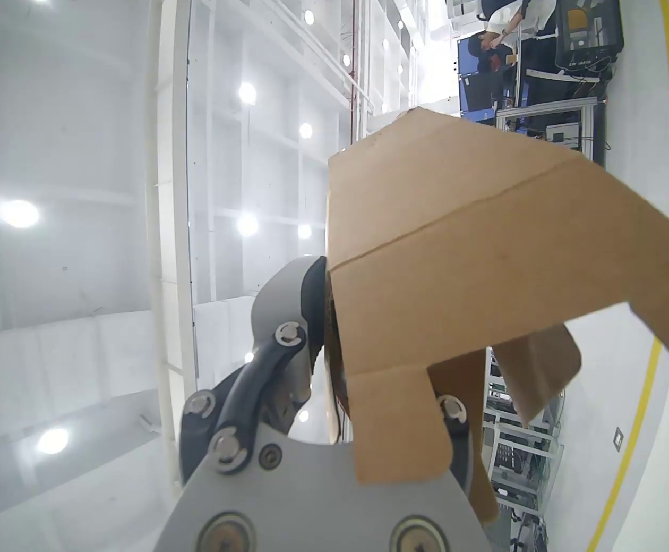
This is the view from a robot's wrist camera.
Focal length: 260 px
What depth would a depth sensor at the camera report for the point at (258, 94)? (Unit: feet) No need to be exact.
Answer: 14 ft.
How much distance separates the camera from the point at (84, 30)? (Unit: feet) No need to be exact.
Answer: 8 ft.
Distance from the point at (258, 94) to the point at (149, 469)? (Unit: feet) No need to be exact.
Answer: 21 ft.
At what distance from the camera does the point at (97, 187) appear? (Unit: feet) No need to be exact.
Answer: 9 ft.
